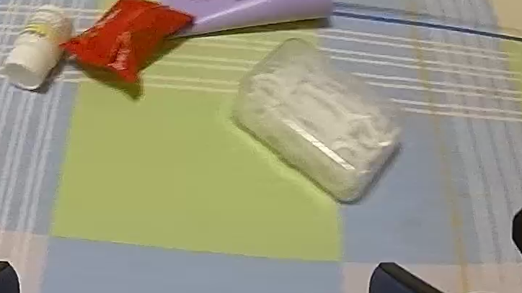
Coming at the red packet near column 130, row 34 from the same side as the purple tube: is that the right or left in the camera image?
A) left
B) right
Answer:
B
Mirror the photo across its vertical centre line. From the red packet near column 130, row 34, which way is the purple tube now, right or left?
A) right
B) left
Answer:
B
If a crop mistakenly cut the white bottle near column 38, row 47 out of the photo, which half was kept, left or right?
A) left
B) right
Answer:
B
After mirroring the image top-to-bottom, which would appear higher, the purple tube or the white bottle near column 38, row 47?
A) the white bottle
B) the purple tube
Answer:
A
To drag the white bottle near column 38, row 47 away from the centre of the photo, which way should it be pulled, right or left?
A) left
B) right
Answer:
A
